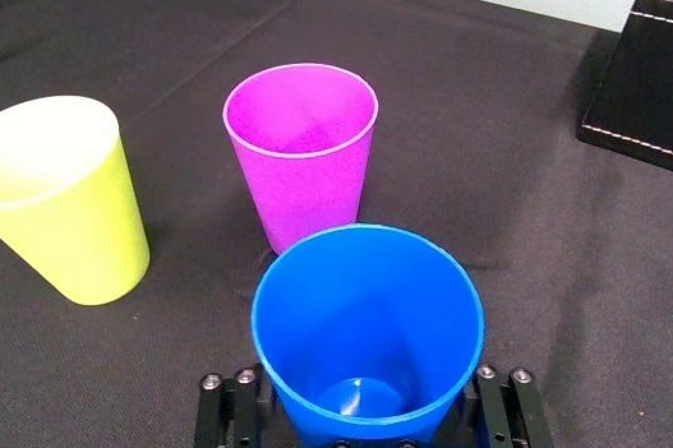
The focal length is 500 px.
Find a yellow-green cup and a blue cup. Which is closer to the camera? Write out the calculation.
Yellow-green cup: at (38, 170), depth: about 22.3 cm
Blue cup: at (368, 314), depth: about 17.6 cm
Compare the depths: 17.6 < 22.3
Answer: blue cup
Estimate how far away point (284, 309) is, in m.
0.163
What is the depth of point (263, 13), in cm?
43.9
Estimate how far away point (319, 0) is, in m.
0.451
